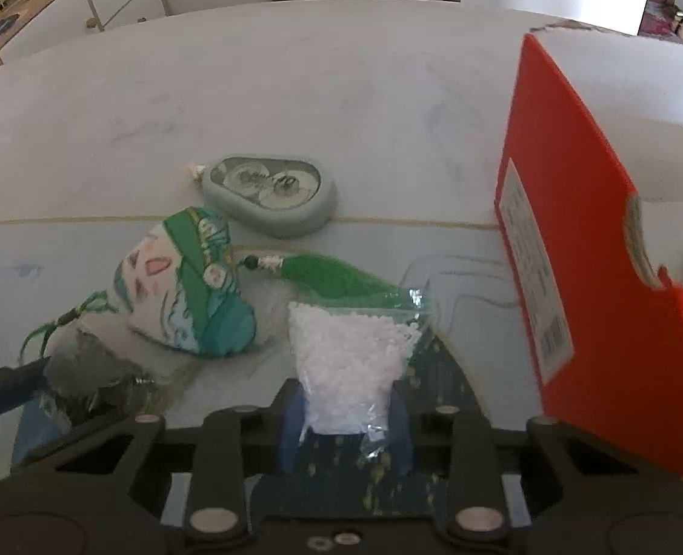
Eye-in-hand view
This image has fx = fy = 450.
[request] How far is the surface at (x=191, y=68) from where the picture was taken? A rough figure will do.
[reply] 36 cm
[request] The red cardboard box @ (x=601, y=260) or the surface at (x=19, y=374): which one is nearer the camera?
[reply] The red cardboard box @ (x=601, y=260)
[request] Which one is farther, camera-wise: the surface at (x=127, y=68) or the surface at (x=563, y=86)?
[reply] The surface at (x=127, y=68)
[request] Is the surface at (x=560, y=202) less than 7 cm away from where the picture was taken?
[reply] No
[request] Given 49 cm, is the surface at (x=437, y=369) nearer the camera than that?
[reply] Yes
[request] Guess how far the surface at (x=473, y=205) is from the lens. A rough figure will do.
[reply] 24 cm
